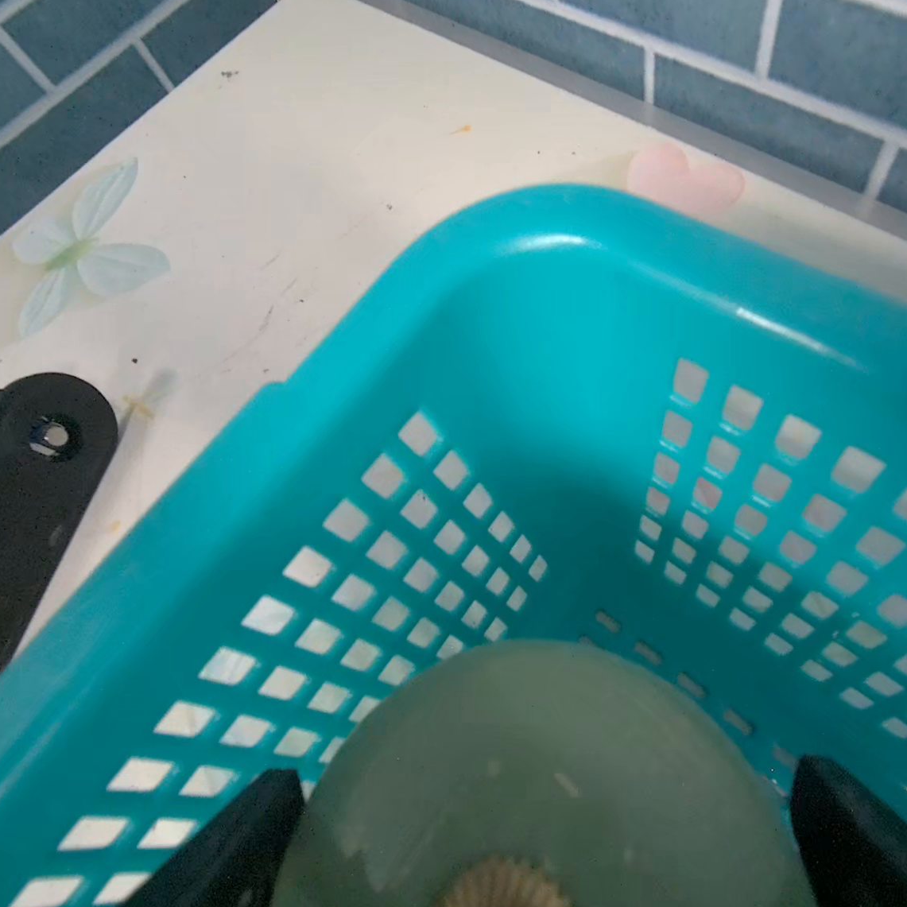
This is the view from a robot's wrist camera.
The alignment correction needed for the teal basket at x=589, y=225 in the end effector's frame is 1 centimeter right and 8 centimeters up.
From the lens, the teal basket at x=589, y=225 is about 10 centimeters away.
